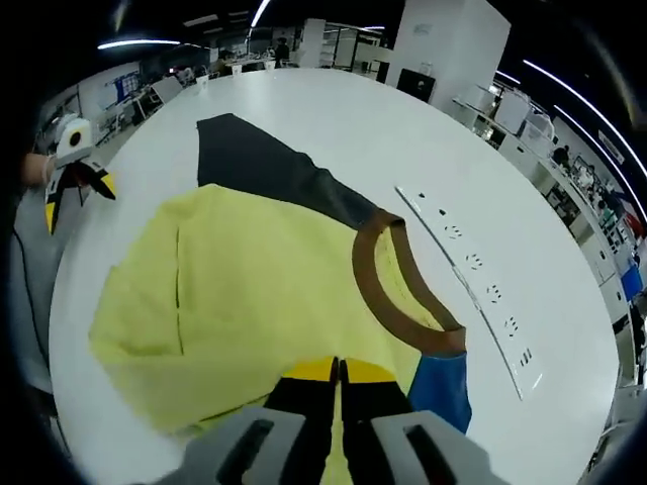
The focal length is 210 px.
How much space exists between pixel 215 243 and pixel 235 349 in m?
0.095

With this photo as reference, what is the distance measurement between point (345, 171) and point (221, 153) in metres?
0.190

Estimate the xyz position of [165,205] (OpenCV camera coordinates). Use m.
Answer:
(-0.182, -0.056, 0.170)

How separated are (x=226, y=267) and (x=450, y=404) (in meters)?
0.207

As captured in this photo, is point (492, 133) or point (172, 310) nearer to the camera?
point (172, 310)

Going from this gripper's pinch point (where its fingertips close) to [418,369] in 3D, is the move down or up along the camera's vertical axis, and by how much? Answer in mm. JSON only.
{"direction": "down", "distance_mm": 26}

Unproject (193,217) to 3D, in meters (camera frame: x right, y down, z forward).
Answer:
(-0.141, -0.040, 0.176)

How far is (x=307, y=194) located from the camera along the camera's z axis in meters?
0.221

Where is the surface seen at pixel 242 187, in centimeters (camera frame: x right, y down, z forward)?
(-10.7, -8.1, 21.9)

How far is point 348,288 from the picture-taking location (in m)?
0.162

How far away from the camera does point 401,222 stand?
21.1 cm

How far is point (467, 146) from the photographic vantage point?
0.454m

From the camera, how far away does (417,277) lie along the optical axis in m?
0.178

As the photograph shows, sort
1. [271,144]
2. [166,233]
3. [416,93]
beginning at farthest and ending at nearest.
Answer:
[416,93] → [271,144] → [166,233]

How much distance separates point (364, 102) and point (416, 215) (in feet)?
1.653

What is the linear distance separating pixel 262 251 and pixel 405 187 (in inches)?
7.90

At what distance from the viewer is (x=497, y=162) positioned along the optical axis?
45.5 cm

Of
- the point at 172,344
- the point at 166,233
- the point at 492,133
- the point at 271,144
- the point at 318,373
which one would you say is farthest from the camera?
the point at 492,133

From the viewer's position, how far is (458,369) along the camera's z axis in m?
0.132

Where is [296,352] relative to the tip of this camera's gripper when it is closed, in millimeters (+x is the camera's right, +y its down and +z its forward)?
(-37, 7, 3)

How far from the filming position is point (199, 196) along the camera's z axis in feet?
0.621

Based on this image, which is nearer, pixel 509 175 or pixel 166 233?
pixel 166 233

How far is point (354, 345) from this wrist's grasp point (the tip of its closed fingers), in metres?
0.012

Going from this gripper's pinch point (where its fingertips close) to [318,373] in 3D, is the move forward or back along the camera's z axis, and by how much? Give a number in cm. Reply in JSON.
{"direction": "back", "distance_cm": 3.7}

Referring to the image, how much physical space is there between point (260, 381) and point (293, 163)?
248 millimetres

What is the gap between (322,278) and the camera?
0.165m

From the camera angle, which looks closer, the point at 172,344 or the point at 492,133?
the point at 172,344
